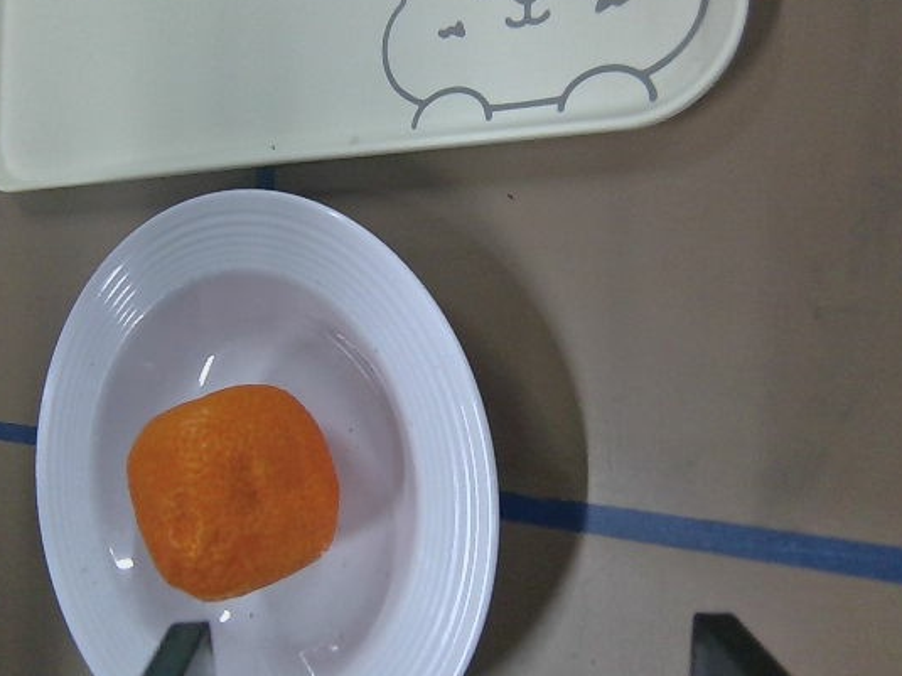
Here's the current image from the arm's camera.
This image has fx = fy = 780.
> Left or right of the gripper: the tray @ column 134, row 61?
Left
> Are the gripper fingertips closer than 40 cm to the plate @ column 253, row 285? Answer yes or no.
Yes
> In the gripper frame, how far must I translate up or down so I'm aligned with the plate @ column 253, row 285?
Up 7.1 cm
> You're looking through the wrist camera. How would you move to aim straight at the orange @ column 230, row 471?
Left 6.3 cm and up 1.2 cm
